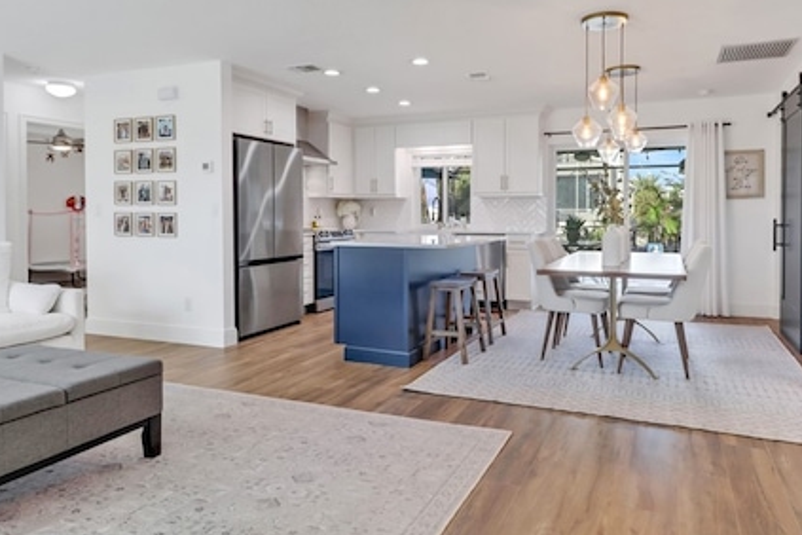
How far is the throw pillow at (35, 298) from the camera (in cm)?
365.8
